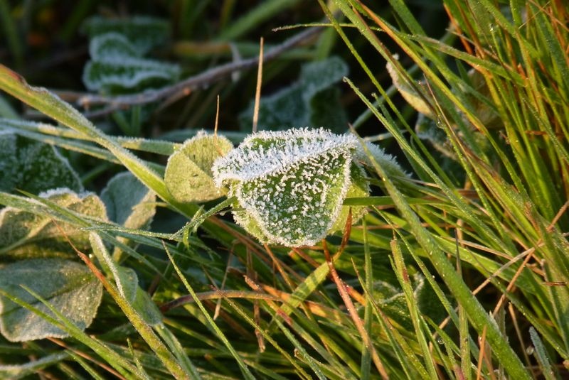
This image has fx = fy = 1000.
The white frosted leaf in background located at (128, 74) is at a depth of 20.9cm.
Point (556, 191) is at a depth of 14.8cm.
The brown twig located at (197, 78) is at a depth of 19.9cm.
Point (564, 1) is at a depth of 15.1cm.
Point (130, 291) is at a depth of 14.3cm.
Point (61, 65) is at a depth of 24.2cm.
